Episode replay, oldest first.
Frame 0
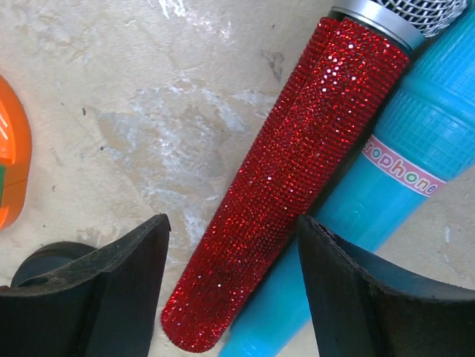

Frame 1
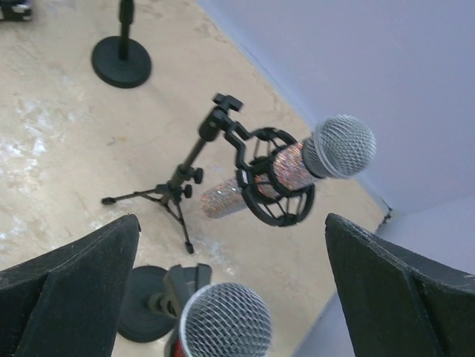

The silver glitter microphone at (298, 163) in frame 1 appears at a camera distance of 27.3 cm.
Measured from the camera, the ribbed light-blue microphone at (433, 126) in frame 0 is 12.0 cm away.
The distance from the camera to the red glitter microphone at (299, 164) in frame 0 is 13.6 cm.
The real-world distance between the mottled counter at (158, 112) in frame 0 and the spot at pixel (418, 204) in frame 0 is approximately 13.8 cm.
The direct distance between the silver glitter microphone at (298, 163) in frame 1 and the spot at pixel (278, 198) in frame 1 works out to 5.6 cm.
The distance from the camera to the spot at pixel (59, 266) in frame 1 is 8.4 cm.
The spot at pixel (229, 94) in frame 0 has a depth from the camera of 17.2 cm.
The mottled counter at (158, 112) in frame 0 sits 18.2 cm from the camera.
